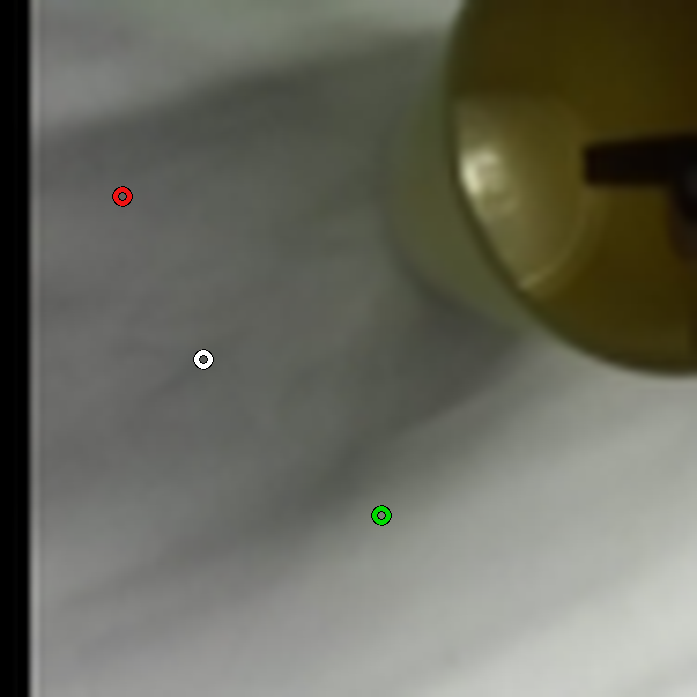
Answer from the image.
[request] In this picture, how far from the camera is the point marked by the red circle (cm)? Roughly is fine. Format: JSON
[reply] {"result_cm": 19}
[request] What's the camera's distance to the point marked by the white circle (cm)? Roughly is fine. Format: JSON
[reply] {"result_cm": 20}
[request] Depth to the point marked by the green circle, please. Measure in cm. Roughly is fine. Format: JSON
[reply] {"result_cm": 21}
